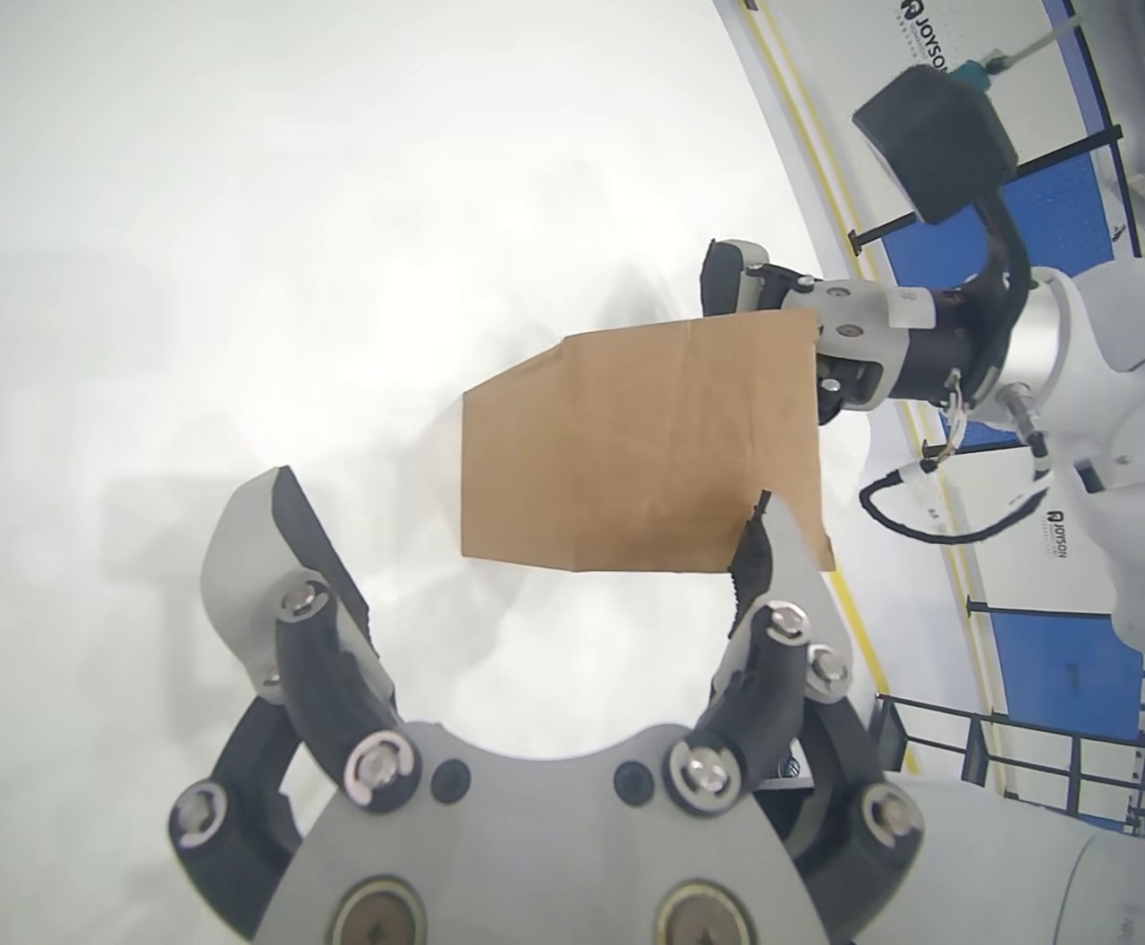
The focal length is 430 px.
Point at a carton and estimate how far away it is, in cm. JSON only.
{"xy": [645, 451], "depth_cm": 12.6}
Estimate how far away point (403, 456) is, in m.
0.184
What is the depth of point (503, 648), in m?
0.207
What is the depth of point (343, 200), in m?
0.176
